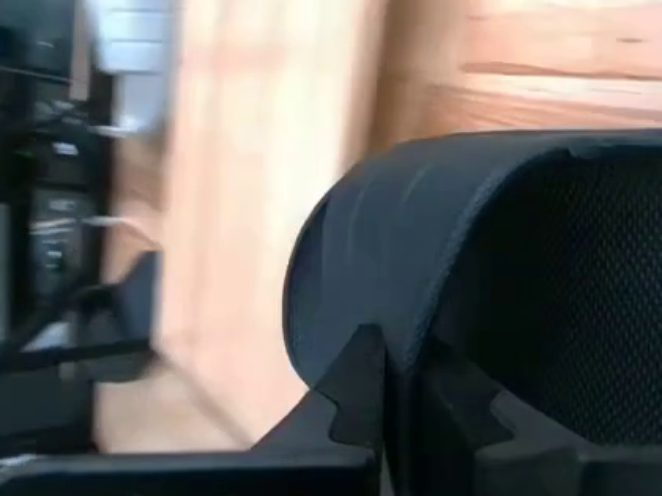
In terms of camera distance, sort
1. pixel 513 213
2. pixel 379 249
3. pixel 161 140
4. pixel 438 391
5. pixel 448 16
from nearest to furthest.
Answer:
pixel 438 391 < pixel 379 249 < pixel 513 213 < pixel 448 16 < pixel 161 140

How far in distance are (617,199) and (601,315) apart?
0.032 m

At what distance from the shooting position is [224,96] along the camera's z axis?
1.062 ft

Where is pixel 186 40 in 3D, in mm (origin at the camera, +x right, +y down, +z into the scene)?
(-102, -148, 369)

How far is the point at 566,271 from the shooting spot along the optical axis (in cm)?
14.1

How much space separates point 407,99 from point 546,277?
15.3cm

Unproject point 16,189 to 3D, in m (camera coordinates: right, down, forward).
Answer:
(-0.351, -0.065, 0.580)

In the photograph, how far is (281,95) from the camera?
0.277 m

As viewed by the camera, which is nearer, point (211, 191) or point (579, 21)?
point (579, 21)

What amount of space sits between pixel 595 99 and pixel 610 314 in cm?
9.9

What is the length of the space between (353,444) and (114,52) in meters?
0.484

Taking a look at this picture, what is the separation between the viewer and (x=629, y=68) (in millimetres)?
188

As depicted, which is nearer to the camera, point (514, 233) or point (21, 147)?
point (514, 233)

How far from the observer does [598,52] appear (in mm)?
196

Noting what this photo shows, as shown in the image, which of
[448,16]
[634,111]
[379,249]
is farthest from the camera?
[448,16]

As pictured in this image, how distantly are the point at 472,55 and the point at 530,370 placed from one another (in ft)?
0.515

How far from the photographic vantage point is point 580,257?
0.139 m

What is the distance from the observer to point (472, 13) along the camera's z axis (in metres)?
0.237

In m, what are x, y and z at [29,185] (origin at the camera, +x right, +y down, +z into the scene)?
(-0.344, -0.072, 0.593)

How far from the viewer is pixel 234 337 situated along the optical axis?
1.038 ft

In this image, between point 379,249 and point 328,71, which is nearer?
point 379,249

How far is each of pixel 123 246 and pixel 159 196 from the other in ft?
0.393

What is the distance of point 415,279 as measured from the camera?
8.7cm
